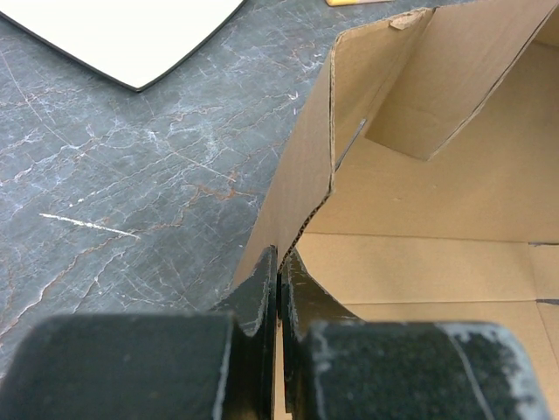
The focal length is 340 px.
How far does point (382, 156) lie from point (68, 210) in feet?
0.720

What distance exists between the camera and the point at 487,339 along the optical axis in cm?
3.3

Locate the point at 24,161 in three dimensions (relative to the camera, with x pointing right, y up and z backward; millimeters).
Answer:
(-189, 36, -245)

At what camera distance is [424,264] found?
0.303m

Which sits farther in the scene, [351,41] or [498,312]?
[498,312]

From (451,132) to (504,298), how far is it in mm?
239

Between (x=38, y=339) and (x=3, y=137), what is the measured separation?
0.289 meters

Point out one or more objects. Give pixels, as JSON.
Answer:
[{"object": "upright side wall", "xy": [315, 165]}]

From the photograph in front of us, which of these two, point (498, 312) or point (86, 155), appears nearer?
point (86, 155)

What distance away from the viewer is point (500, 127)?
0.197 meters

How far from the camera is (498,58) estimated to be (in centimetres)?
12.0

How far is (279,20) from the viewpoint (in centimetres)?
38.3

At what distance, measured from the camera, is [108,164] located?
0.263 meters

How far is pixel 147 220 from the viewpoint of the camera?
0.841 ft

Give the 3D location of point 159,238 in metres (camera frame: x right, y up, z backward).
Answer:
(-0.093, -0.020, -0.254)

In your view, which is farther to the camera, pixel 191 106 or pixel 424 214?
pixel 191 106

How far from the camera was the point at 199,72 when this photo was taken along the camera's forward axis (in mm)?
323

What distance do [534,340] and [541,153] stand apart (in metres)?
0.179
